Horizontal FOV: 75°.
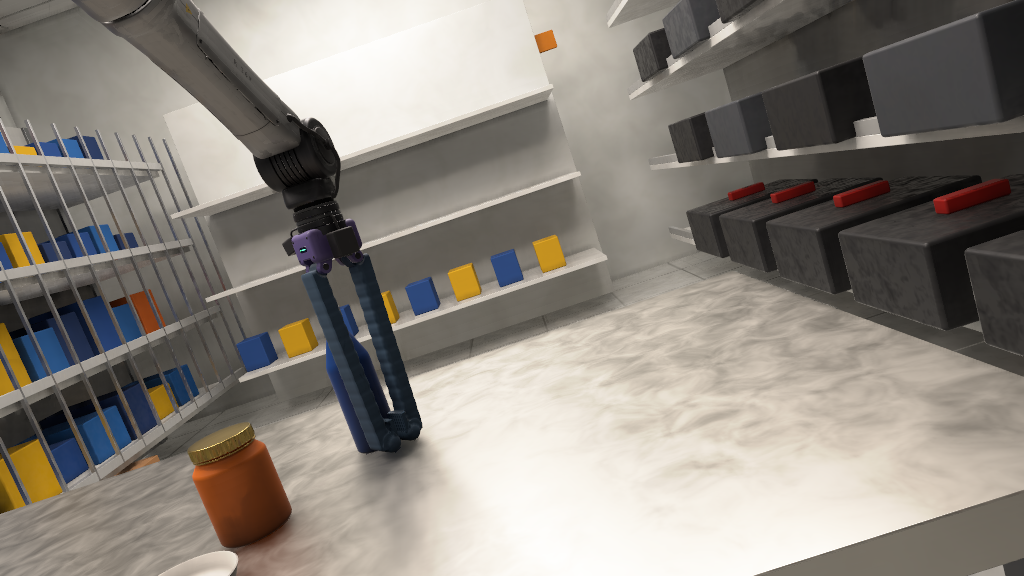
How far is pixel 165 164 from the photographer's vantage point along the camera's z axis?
223.40 inches

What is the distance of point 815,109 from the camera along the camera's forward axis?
2.192 m

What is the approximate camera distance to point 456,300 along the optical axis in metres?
4.829

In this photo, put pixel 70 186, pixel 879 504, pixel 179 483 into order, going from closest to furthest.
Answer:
pixel 879 504 → pixel 179 483 → pixel 70 186

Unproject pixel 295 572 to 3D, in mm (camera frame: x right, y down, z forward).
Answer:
(-226, 297, 693)

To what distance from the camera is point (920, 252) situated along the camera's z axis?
1816 millimetres

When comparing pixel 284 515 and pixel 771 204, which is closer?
pixel 284 515

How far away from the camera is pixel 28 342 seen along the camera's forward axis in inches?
141.62

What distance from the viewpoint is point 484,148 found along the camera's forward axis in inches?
197.52

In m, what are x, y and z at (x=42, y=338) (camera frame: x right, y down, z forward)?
(-2.619, 0.282, 3.706)

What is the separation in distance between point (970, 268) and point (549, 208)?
3605 mm

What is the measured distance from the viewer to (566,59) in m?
5.603

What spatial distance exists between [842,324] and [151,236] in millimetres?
6078

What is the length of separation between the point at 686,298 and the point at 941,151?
234.1 cm

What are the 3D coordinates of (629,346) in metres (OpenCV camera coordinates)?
(0.190, 0.094, 1.073)

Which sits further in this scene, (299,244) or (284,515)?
(299,244)

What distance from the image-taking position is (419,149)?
197.22 inches

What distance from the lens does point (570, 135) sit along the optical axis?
5.699 metres

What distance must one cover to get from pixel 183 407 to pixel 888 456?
16.181 feet

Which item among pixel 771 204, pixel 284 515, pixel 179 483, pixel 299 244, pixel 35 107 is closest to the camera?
pixel 284 515

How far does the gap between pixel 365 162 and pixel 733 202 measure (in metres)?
2.713

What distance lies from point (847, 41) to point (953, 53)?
6.745 ft

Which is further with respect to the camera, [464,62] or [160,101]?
[160,101]
